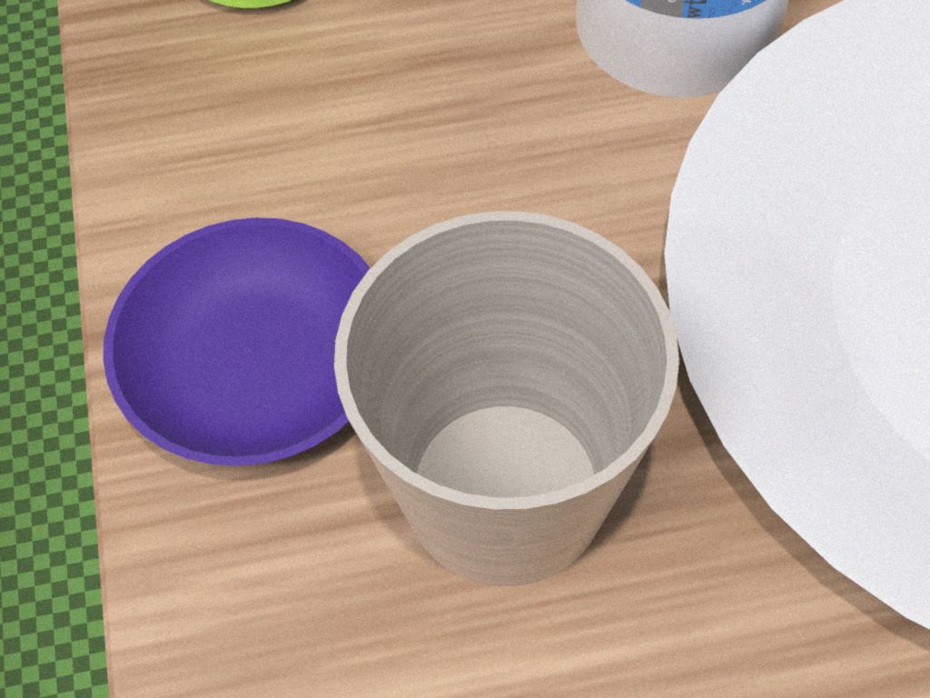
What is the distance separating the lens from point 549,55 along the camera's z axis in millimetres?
510

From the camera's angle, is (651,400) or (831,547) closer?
(651,400)

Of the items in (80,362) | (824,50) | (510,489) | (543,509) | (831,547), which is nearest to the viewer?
(543,509)

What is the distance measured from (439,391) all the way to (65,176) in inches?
39.26

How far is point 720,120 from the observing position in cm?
46.5

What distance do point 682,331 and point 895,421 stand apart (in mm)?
72

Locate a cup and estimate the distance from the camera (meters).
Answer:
(506, 386), 0.425 meters

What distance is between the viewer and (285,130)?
0.49 metres

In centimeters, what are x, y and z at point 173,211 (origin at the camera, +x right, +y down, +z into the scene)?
(-10.0, -4.7, 47.9)

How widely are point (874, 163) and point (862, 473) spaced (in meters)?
0.12

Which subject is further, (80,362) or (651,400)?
(80,362)

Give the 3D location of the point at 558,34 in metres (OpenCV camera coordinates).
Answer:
(0.035, -0.116, 0.516)

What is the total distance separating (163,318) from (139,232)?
0.04m

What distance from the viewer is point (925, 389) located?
43.3 cm

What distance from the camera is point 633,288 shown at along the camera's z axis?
363mm

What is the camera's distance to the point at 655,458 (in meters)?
0.43

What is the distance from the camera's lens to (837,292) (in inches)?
17.77

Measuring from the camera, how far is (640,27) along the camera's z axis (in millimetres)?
475
